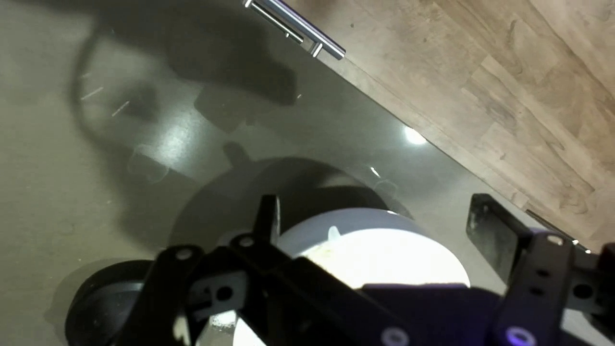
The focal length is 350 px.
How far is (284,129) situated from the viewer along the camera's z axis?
239 millimetres

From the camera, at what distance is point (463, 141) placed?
131.7cm

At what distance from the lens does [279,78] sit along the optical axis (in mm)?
224

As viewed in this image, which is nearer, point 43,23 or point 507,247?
point 507,247

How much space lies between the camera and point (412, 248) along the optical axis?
217 mm

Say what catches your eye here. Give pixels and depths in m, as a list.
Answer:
- powder [325,253]: 0.207 m

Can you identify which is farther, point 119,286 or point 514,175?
point 514,175

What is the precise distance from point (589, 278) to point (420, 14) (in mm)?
1149

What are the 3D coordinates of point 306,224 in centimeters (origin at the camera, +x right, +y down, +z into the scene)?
(-0.2, 3.2, 22.5)

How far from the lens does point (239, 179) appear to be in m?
0.247

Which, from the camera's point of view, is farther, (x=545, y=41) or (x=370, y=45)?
(x=545, y=41)

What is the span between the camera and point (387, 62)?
3.762 feet

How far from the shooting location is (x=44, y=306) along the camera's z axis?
256 millimetres

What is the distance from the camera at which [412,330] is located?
0.234 feet

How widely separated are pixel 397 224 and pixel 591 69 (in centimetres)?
149.2

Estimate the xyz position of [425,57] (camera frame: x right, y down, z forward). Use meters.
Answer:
(0.382, -0.383, 1.162)

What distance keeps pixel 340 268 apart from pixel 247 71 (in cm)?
13.6

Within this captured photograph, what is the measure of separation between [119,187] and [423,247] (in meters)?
0.198
